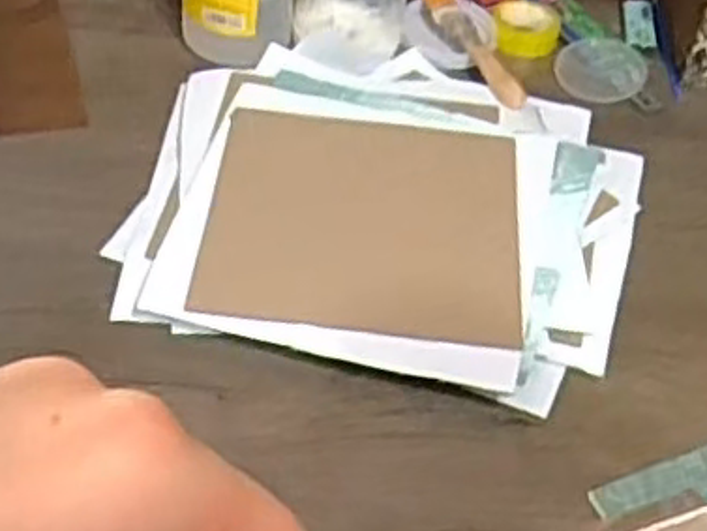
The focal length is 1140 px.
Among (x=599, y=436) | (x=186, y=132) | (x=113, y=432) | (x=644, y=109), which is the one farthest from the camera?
(x=644, y=109)

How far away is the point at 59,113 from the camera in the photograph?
2.409ft

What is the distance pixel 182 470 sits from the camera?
0.159m

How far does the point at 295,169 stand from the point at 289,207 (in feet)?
0.108

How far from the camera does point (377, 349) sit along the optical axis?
602 mm

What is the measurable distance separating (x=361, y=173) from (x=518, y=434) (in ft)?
0.631

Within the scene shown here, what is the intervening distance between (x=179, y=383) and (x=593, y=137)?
0.362 meters

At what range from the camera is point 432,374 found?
593 millimetres

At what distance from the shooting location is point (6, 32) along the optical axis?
0.787 meters

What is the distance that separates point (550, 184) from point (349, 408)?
0.214m

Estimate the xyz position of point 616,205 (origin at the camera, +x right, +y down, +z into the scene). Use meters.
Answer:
(0.164, -0.037, 0.713)

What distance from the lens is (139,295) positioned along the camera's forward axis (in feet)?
2.024

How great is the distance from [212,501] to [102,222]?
20.32 inches

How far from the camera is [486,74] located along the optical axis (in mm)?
794

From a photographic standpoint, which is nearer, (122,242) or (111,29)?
(122,242)

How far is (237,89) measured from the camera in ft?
2.446

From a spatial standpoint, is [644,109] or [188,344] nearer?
[188,344]

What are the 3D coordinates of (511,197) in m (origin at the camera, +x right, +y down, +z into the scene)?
(0.094, -0.040, 0.679)

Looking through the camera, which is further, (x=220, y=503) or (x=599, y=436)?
(x=599, y=436)

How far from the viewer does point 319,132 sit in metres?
0.712

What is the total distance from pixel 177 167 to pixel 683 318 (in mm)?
320

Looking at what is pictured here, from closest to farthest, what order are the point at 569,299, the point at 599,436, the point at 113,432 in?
the point at 113,432 < the point at 599,436 < the point at 569,299

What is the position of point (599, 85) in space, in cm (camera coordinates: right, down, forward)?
(17.5, -12.8, 81.4)
